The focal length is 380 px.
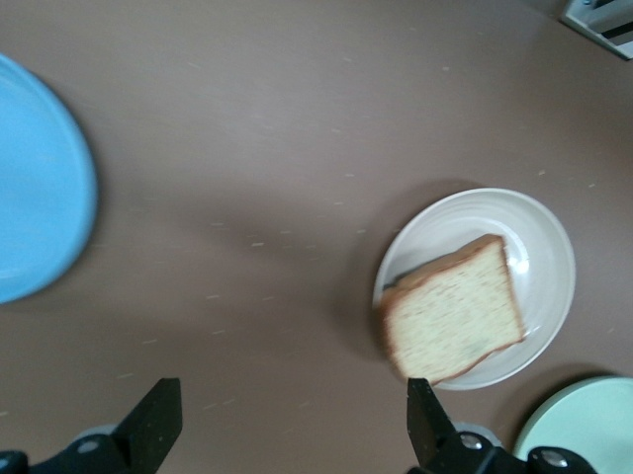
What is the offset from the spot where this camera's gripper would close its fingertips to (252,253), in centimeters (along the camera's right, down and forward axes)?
(-5.1, -5.1, 18.5)

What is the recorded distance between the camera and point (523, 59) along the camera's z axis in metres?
0.34

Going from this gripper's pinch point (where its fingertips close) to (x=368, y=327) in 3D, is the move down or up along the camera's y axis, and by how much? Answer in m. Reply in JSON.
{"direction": "down", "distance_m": 0.024}

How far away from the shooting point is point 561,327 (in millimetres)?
416

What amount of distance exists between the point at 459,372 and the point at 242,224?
9.76 inches

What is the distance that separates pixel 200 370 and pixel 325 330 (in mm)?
127

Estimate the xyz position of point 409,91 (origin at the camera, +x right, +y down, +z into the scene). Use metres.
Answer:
(0.080, -0.133, 0.337)

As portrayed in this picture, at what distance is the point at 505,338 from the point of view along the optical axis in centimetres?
36.7

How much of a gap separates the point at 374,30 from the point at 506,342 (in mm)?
311

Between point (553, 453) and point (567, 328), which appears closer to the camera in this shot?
point (553, 453)

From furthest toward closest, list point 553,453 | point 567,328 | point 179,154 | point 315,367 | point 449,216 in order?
point 567,328 → point 315,367 → point 449,216 → point 179,154 → point 553,453

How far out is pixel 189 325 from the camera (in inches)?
13.99

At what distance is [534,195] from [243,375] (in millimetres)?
338

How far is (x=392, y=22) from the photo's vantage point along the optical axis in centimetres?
32.2

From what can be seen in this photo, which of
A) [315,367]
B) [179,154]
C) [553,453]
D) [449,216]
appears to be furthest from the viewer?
[315,367]

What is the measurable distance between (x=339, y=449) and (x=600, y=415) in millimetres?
305

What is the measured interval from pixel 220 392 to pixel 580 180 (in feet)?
1.36

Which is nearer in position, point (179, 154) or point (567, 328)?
point (179, 154)

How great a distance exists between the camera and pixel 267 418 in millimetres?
389

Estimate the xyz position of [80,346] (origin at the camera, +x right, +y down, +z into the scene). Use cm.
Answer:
(-21.7, 9.5, 34.5)

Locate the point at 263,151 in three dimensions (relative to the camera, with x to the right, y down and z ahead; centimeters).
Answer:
(-4.9, -7.8, 33.1)

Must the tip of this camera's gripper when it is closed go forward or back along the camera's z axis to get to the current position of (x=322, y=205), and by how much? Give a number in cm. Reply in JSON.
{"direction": "forward", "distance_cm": 18.5}

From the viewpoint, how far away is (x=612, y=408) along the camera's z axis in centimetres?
43.9

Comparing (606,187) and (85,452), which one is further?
(606,187)

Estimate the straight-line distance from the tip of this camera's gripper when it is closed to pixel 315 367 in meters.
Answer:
0.23

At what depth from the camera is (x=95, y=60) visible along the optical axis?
0.30 meters

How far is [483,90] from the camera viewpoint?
346 millimetres
